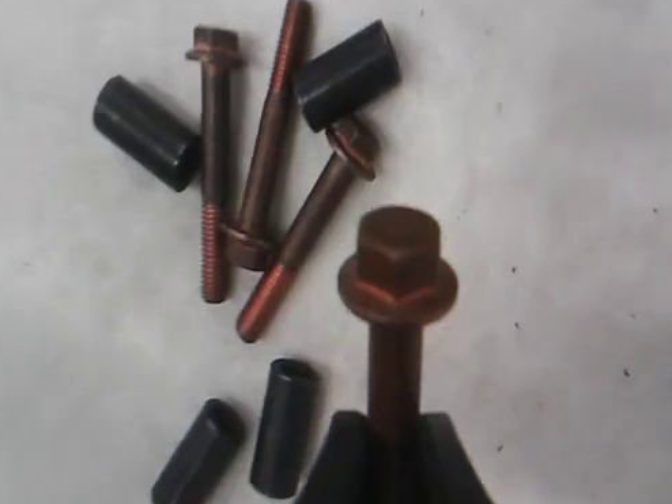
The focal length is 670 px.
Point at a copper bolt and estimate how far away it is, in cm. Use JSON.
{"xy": [248, 243], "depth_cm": 21.9}
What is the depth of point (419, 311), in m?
0.090
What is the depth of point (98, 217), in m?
0.233
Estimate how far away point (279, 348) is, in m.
0.231
